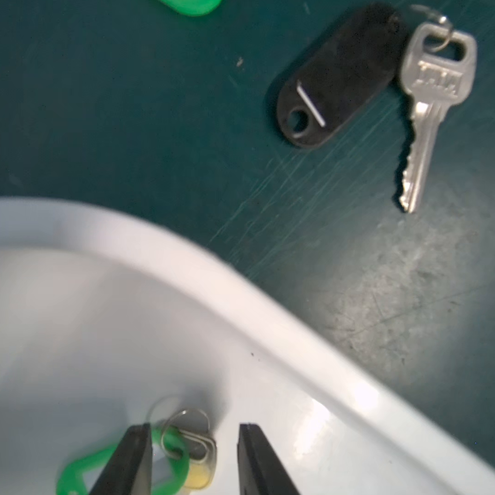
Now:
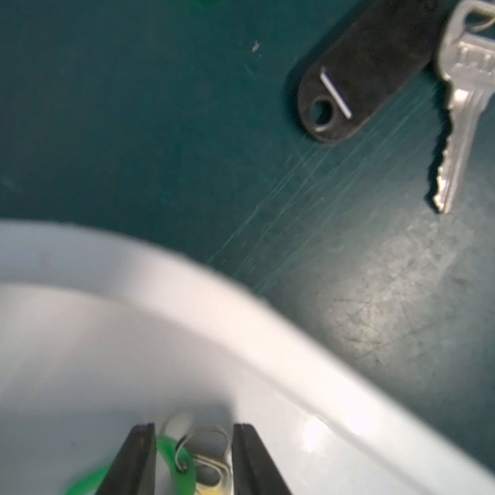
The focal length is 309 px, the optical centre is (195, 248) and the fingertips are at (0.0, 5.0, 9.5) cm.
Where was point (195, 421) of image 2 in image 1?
[184, 402]
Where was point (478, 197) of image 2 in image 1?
[439, 198]
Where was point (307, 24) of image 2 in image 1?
[285, 42]
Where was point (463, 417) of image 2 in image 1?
[431, 400]
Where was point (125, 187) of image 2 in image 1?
[122, 184]
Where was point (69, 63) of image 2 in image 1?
[71, 73]
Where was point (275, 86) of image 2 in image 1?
[257, 97]
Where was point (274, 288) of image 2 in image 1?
[258, 278]
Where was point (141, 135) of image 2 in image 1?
[137, 139]
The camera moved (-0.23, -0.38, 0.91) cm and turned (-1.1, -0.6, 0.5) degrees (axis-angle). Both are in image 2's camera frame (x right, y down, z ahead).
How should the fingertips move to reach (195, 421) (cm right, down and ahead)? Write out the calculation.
Same point in image 1: (184, 402)
Lens distortion: small
Without the rotation = (184, 402) rotated by (1.1, 0.6, -0.5) degrees = (189, 395)
Shift in y = 395 − 421 = -26 px
Pixels from centre = 395 − 248 = 147 px
Depth = (focal length × move down − pixels from centre × move ahead) / shift = (309 × (-0.38) − 147 × 0.91) / (-26) = (-117.42 − 133.77) / (-26) = -251.19 / (-26) = 9.7 cm
Right of the camera ≈ 0.0 cm
Down from the camera ≈ 5.0 cm
From the fingertips = (right, down, depth) − fingertips = (0.0, 5.0, 9.7) − (0.0, 5.0, 9.5) = (0.0, 0.0, 0.2) cm
Between the fingers? yes
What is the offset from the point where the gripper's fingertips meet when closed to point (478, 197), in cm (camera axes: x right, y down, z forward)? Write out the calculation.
Same point in image 1: (439, 198)
Lens distortion: small
Without the rotation = (439, 198) rotated by (1.1, 0.6, -0.5) degrees = (445, 189)
Shift in x = 445 − 478 = -33 px
Pixels from centre = 445 − 195 = 250 px
Depth = (focal length × move right − pixels from centre × move ahead) / shift = (309 × (-0.23) − 250 × 0.91) / (-33) = (-71.07 − 227.5) / (-33) = -298.57 / (-33) = 9.0 cm
Right of the camera = (x − centre x) × depth / focal length = (478 − 195) × 9.0 / 309 = 8.2 cm
Down from the camera = (y − centre y) × depth / focal length = (197 − 248) × 9.0 / 309 = -1.5 cm
From the fingertips = (right, down, depth) − fingertips = (8.2, -1.5, 9.0) − (0.0, 5.0, 9.5) = (8.2, -6.5, -0.5) cm
Between the fingers? no
